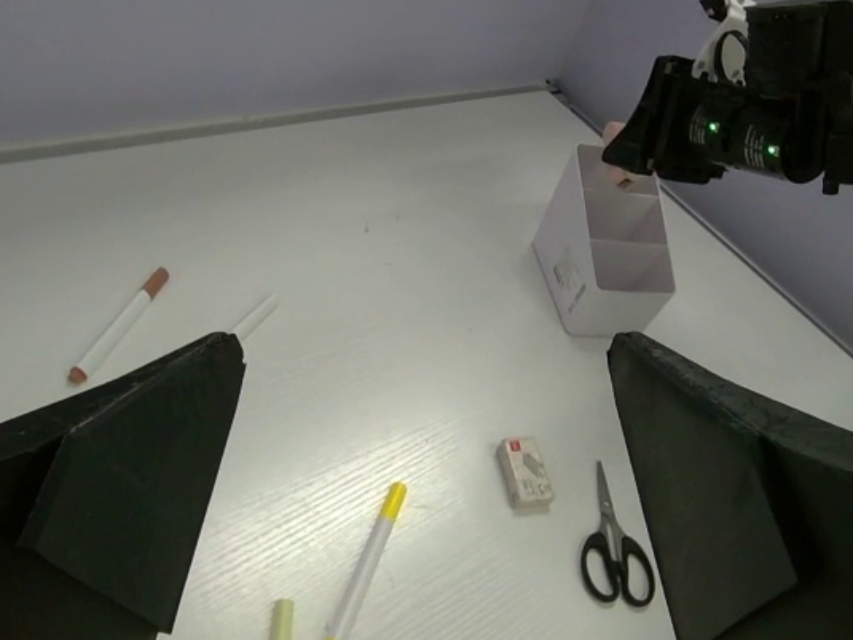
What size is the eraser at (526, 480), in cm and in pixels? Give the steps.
Actual span ≈ 5.9 cm
Opposite edges: (514, 438), (536, 511)
Span in pixels = √((536 - 514)² + (511 - 438)²) = 76 px
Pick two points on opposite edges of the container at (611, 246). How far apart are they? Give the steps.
Actual span ≈ 14.1 cm
Opposite edges: (534, 254), (665, 231)
Span in pixels = √((665 - 534)² + (254 - 231)²) = 133 px
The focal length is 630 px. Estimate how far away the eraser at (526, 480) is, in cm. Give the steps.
Distance = focal length × actual span / span in pixels = 630 × 5.9 / 76 = 48.9 cm
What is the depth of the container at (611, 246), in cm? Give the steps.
Distance = focal length × actual span / span in pixels = 630 × 14.1 / 133 = 66.8 cm
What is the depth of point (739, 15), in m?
0.474
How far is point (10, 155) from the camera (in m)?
0.606
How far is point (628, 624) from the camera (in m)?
0.448
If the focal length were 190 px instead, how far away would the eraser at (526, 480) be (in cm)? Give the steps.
Distance = focal length × actual span / span in pixels = 190 × 5.9 / 76 = 14.8 cm
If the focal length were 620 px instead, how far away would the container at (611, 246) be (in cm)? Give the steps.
Distance = focal length × actual span / span in pixels = 620 × 14.1 / 133 = 65.7 cm
